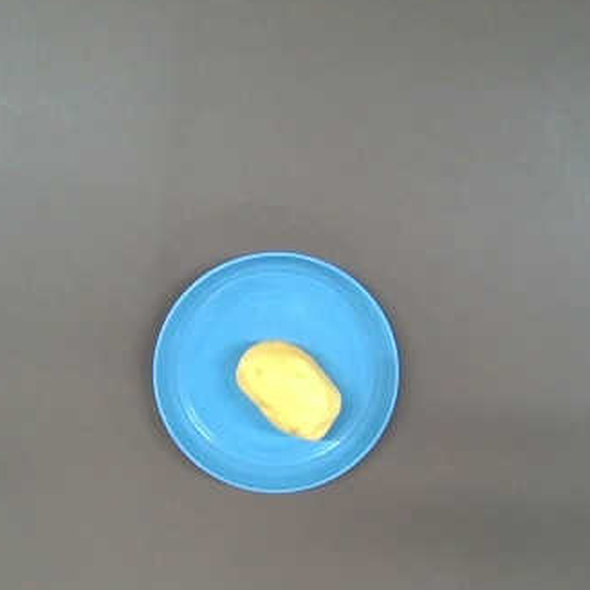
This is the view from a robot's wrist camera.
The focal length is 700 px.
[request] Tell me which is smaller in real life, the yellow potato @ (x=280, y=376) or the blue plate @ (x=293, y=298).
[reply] the yellow potato
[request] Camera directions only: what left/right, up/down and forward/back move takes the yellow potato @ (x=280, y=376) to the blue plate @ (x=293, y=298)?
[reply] right: 0.010 m; up: 0.063 m; forward: 0.025 m
